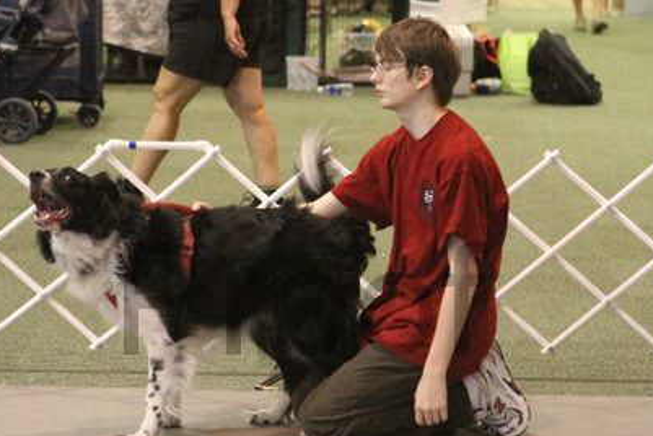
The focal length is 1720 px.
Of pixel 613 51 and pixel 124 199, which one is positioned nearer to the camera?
pixel 124 199

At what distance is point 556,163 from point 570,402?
819 mm

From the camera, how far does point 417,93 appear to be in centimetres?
392

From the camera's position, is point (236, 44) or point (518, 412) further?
point (236, 44)

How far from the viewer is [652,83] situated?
451 inches

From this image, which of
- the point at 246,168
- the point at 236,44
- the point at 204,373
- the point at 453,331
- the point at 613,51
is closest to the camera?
the point at 453,331

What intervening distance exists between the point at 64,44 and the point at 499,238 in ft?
17.0

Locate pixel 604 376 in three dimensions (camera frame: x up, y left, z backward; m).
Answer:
(-0.43, -0.76, -4.70)

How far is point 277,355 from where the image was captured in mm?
4121

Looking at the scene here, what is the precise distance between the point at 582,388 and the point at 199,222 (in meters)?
1.22

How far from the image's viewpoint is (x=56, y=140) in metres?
8.69

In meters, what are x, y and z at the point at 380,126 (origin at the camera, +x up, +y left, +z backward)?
(0.51, -0.30, -9.44)

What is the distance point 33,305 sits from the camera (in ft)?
15.9

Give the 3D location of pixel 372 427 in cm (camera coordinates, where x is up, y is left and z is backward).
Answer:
(-48, -11, -397)

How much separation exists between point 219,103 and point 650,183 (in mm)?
3497

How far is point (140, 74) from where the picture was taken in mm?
11297

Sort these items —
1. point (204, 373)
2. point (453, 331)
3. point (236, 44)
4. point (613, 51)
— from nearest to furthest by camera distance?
1. point (453, 331)
2. point (204, 373)
3. point (236, 44)
4. point (613, 51)

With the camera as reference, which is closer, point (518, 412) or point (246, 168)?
point (518, 412)

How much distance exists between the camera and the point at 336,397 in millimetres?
3982

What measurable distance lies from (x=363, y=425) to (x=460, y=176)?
0.63m

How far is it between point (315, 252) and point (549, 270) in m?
2.08

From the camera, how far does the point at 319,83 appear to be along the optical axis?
36.2 feet

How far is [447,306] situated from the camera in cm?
384
